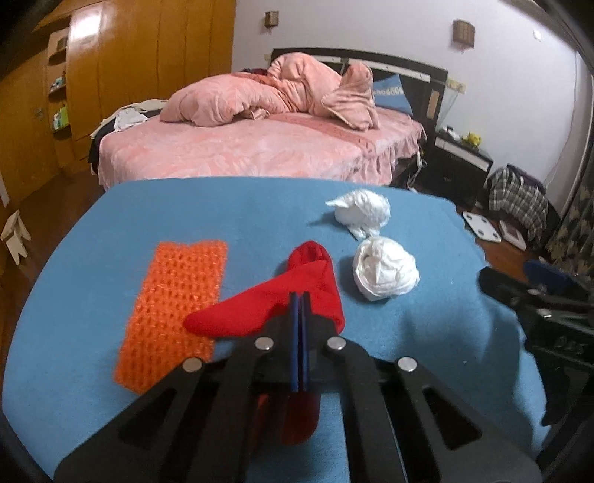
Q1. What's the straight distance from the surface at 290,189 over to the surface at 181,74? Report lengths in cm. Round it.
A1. About 314 cm.

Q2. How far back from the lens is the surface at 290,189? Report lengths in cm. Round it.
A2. About 30 cm.

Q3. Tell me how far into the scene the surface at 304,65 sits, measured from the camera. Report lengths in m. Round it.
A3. About 0.90 m.

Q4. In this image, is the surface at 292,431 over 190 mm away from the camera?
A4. No.

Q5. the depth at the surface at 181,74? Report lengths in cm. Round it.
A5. About 204 cm.

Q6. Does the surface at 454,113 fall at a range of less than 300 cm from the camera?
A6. Yes.

